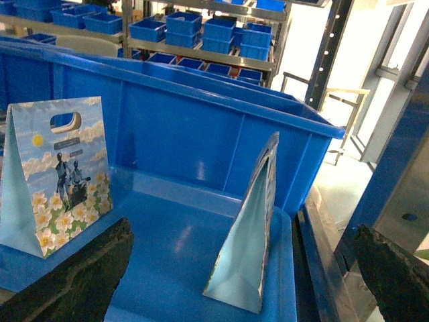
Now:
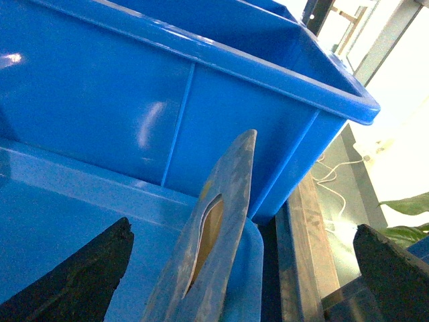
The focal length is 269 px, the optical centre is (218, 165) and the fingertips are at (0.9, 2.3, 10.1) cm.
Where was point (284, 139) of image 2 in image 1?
[295, 154]
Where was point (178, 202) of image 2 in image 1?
[234, 199]
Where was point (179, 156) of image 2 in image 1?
[234, 173]
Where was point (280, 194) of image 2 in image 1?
[298, 193]
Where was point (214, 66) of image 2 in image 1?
[255, 114]
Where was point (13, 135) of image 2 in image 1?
[136, 165]
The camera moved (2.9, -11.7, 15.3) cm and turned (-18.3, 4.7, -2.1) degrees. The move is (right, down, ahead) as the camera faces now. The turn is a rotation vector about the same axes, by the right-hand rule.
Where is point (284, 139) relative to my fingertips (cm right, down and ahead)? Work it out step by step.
Match in image 1: (295, 154)
Lens distortion: small
Without the rotation = (295, 154) rotated by (18.3, -4.7, 2.1) degrees = (278, 67)
Shift in y = 67 − 139 = -72 px
Pixels from centre = 67 − 165 = -98 px
Depth = (focal length × move down − pixels from centre × move ahead) / shift = (269 × (-11.7) − (-98) × 15.3) / (-72) = (-3147.3 − (-1499.4)) / (-72) = -1647.9 / (-72) = 22.9 cm
Right of the camera = (x − centre x) × depth / focal length = (284 − 218) × 22.9 / 269 = 5.6 cm
Down from the camera = (y − centre y) × depth / focal length = (139 − 165) × 22.9 / 269 = -2.2 cm
From the fingertips = (right, down, depth) − fingertips = (5.6, -2.2, 22.9) − (0.9, 2.3, 10.1) = (4.7, -4.5, 12.8) cm
If I closed now, would that point be between the fingertips? no
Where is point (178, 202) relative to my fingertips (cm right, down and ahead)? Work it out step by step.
Match in image 1: (234, 199)
Lens distortion: small
Without the rotation = (234, 199) rotated by (18.3, -4.7, 2.1) degrees = (212, 112)
Shift in y = 112 − 202 = -90 px
Pixels from centre = 112 − 165 = -53 px
Depth = (focal length × move down − pixels from centre × move ahead) / shift = (269 × (-11.7) − (-53) × 15.3) / (-90) = (-3147.3 − (-810.9)) / (-90) = -2336.4 / (-90) = 26.0 cm
Right of the camera = (x − centre x) × depth / focal length = (178 − 218) × 26.0 / 269 = -3.9 cm
Down from the camera = (y − centre y) × depth / focal length = (202 − 165) × 26.0 / 269 = 3.6 cm
From the fingertips = (right, down, depth) − fingertips = (-3.9, 3.6, 26.0) − (0.9, 2.3, 10.1) = (-4.8, 1.3, 15.9) cm
If I closed now, would that point be between the fingertips? no
